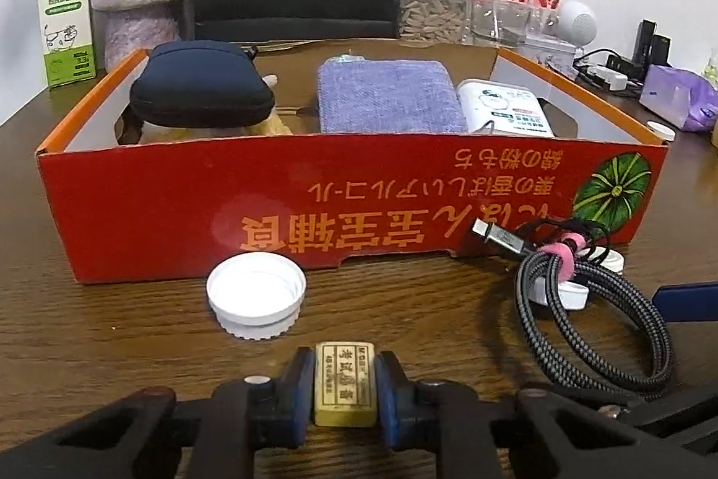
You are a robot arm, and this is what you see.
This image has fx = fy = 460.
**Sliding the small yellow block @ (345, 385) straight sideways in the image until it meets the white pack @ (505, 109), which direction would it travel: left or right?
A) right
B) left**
A)

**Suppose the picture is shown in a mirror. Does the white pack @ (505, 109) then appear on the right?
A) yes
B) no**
B)

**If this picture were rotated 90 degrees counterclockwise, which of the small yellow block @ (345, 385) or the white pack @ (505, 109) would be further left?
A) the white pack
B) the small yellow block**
A)

